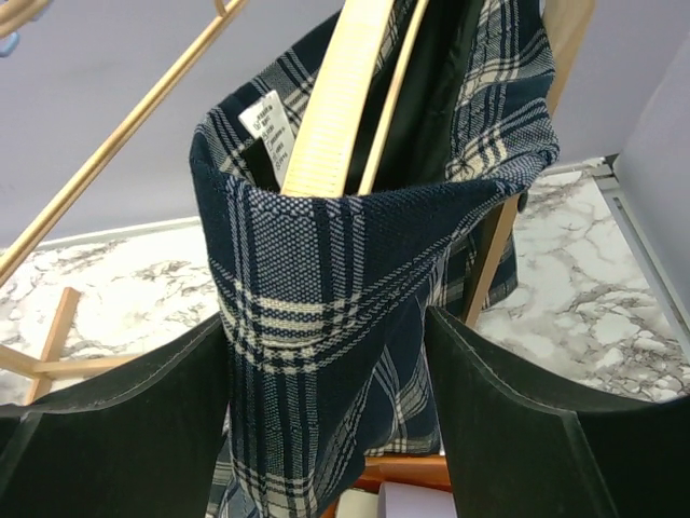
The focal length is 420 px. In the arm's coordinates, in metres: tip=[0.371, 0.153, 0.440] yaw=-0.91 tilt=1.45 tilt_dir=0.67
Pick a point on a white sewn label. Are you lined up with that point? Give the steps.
White sewn label: at (267, 124)
Where the gripper would land if it went straight down: (392, 470)
Gap right in the picture ~ -0.014 m
Gap up in the picture ~ 0.050 m
Picture right, in the arm's axes = (cos(yaw), sin(yaw)) = (cos(-0.91), sin(-0.91)) = (0.614, -0.790)
Picture up, in the arm's axes = (-sin(yaw), cos(yaw)) = (0.790, 0.614)
Move = gap right * picture right + gap up * picture up = -0.014 * (0.614, -0.790) + 0.050 * (0.790, 0.614) = (0.031, 0.042) m
New position = tip + move = (0.371, 0.153) + (0.031, 0.042) = (0.402, 0.195) m
Distance to move = sqrt(0.031**2 + 0.042**2) = 0.052 m
Lined up (within 0.02 m)? 0.052 >= 0.02, so no
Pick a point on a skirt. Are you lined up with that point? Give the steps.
Skirt: at (323, 248)
Where the gripper would land if it went straight down: (392, 470)
Gap right in the picture ~ 0.009 m, after correcting for the viewing angle (in raw pixels, the point is left of the landing spot)
Gap up in the picture ~ -0.013 m, after correcting for the viewing angle (in raw pixels, the point is above the landing spot)
Picture right, in the arm's axes = (cos(yaw), sin(yaw)) = (cos(-0.91), sin(-0.91)) = (0.614, -0.790)
Picture up, in the arm's axes = (-sin(yaw), cos(yaw)) = (0.790, 0.614)
Move = gap right * picture right + gap up * picture up = 0.009 * (0.614, -0.790) + (-0.013) * (0.790, 0.614) = (-0.005, -0.015) m
New position = tip + move = (0.371, 0.153) + (-0.005, -0.015) = (0.366, 0.138) m
Distance to move = sqrt((-0.005)**2 + (-0.015)**2) = 0.016 m
Lined up (within 0.02 m)? 0.016 < 0.02, so yes
